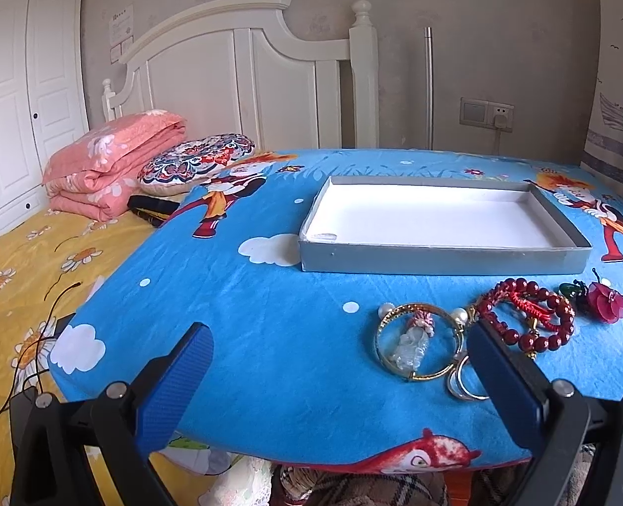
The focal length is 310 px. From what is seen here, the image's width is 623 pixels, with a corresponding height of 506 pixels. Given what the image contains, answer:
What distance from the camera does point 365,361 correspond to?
7.63 inches

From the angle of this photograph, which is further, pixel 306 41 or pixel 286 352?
pixel 306 41

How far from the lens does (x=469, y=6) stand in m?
0.593

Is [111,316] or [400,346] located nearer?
[400,346]

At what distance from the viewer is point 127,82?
1214mm

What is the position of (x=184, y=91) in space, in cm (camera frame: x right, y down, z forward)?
(-56.1, -67.5, 110.2)

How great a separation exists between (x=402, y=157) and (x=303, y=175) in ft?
0.671

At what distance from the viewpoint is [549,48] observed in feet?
1.790

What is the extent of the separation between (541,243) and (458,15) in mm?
798

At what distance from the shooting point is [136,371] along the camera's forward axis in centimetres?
19.5

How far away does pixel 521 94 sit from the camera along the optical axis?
669 millimetres

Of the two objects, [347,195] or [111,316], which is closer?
[111,316]

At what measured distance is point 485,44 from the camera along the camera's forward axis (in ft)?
2.102

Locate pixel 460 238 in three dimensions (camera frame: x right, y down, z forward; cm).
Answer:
(15.7, -1.5, 29.7)

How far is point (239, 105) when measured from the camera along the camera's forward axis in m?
1.037

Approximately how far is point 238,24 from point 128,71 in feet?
2.492

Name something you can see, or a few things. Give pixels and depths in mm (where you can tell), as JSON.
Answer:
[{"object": "yellow flowered sheet", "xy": [4, 280]}, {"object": "pale pendant", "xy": [414, 347], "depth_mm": 183}, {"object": "folded pink quilt", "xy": [113, 166], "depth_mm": 876}, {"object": "red bead bracelet", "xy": [528, 315]}, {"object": "grey shallow box", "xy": [441, 260], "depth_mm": 245}, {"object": "patterned cushion", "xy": [198, 156], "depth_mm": 755}]

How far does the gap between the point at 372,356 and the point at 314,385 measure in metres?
0.044
